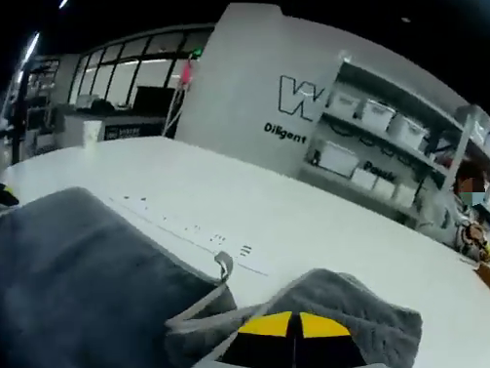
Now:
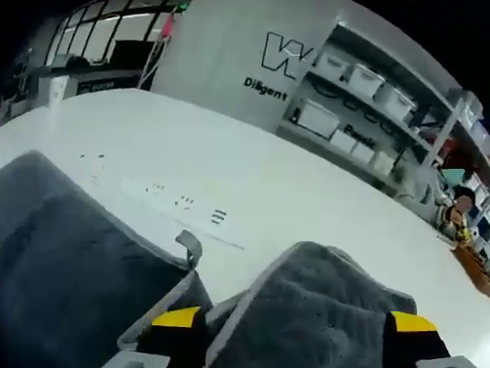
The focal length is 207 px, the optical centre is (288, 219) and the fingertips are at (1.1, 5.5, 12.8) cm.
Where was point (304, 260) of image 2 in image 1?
[315, 282]
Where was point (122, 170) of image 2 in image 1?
[162, 211]
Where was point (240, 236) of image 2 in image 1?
[264, 265]
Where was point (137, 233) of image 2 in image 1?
[179, 259]
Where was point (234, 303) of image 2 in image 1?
[253, 310]
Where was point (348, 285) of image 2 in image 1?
[354, 301]
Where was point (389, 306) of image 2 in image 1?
[392, 320]
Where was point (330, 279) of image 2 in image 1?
[338, 296]
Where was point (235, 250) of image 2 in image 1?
[260, 276]
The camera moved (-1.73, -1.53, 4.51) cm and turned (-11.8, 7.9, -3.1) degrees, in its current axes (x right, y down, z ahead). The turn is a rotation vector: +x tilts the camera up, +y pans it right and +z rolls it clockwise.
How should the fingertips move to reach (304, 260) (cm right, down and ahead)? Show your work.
In image 1: (315, 282)
Lens distortion: too large to triangulate
Depth ~ 20.3 cm
Right of the camera = (x - centre x) * depth / focal length = (304 - 288) * 20.3 / 207 = 1.6 cm
Down from the camera = (y - centre y) * depth / focal length = (260 - 219) * 20.3 / 207 = 4.0 cm
Offset = (right, down, depth) - fingertips = (1.6, 4.0, 20.3) - (1.1, 5.5, 12.8) = (0.5, -1.5, 7.5) cm
Would the fingertips close on that exact spot? no
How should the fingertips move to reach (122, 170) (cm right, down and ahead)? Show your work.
In image 1: (162, 211)
Lens distortion: too large to triangulate
Depth ~ 19.6 cm
Right of the camera ~ -21.4 cm
Down from the camera ~ -6.3 cm
Offset = (right, down, depth) - fingertips = (-21.4, -6.3, 19.6) - (1.1, 5.5, 12.8) = (-22.5, -11.8, 6.8) cm
Would the fingertips close on that exact spot? no
